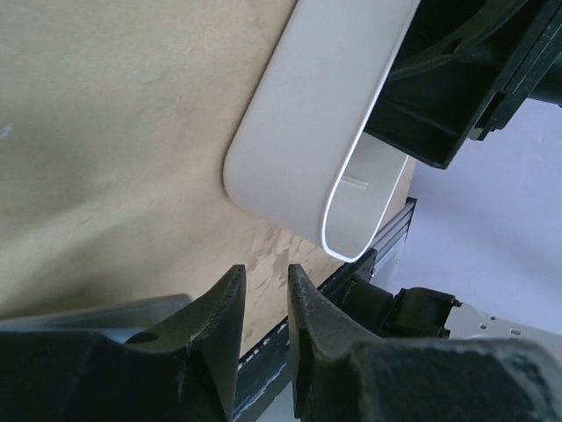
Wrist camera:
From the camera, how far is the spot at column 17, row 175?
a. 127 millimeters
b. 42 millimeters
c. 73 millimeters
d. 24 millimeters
a

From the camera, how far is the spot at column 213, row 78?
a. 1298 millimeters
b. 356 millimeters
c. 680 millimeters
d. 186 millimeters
d

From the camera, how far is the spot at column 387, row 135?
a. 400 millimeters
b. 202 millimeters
b

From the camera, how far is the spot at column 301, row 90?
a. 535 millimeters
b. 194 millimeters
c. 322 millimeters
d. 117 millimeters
b

